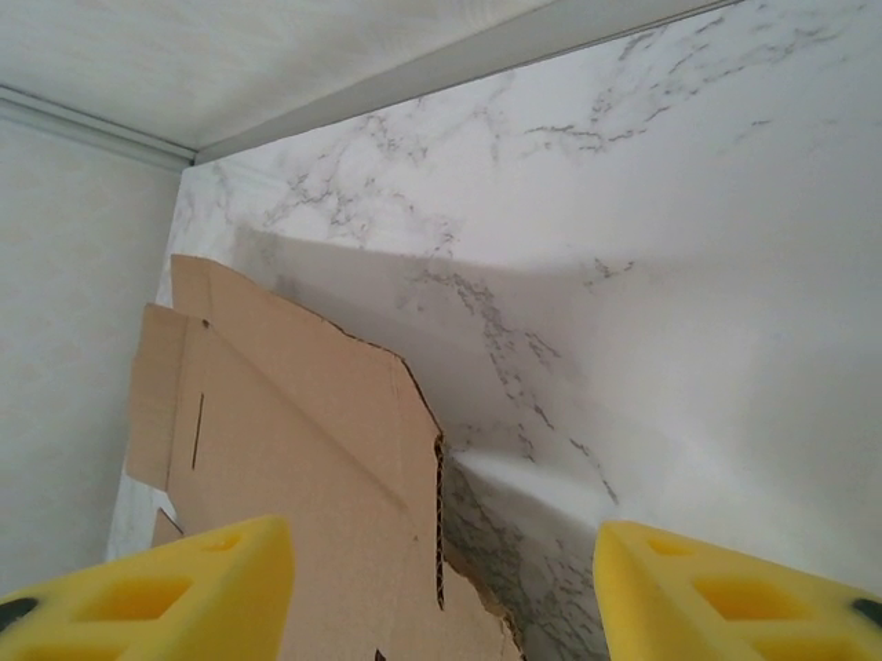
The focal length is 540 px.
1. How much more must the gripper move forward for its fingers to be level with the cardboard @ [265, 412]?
The cardboard @ [265, 412] is 7.4 inches ahead.
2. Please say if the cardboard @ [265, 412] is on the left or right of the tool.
Left.
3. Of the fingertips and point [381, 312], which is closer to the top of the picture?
Point [381, 312] is closer to the top edge than the fingertips.
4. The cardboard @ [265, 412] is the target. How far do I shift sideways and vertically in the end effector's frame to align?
Move 4.0 inches to the left and 3.7 inches down.
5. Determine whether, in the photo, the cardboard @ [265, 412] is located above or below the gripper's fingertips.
In the photo, the cardboard @ [265, 412] is above the gripper's fingertips.
